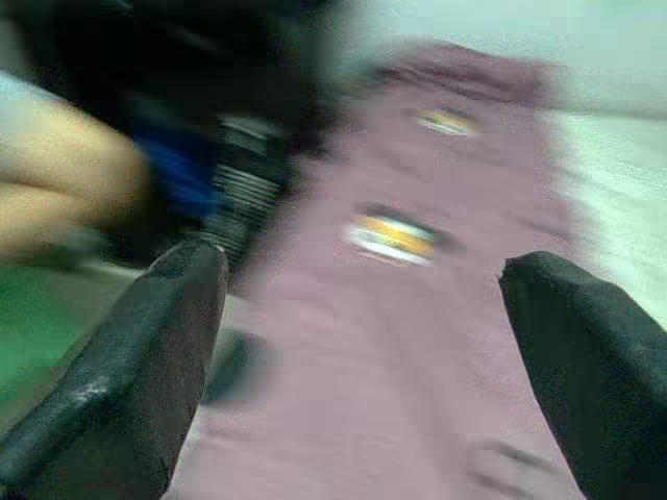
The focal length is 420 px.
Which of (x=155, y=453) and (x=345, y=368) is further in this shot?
(x=345, y=368)

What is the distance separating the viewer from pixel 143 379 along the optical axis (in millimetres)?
60

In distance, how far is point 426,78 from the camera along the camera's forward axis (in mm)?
1076

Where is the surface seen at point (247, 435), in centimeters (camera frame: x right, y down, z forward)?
(-7.0, 15.1, 34.3)

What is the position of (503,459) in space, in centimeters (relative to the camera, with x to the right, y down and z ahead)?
(12.4, 15.5, 31.3)

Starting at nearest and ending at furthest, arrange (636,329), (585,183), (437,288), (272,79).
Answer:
(636,329) < (437,288) < (585,183) < (272,79)

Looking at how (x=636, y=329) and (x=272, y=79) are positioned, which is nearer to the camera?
(x=636, y=329)

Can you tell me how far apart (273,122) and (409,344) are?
0.694m

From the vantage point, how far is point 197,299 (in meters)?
0.080

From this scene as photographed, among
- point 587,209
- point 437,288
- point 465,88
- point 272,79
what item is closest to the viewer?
point 437,288

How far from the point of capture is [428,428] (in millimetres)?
338

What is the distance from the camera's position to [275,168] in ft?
3.190

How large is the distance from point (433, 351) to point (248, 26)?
2.401 feet

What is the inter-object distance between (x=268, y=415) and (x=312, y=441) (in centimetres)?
4.6

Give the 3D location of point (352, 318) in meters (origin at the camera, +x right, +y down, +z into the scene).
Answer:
(0.019, 0.074, 0.448)

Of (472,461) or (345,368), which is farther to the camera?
(345,368)

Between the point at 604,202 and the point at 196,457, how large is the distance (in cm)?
68.7

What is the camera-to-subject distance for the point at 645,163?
2.646ft

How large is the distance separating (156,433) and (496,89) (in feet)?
3.678

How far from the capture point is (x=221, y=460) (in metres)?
0.327

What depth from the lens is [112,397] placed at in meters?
0.055

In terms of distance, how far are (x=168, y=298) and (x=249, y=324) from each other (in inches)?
15.66

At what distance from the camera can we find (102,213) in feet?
2.344
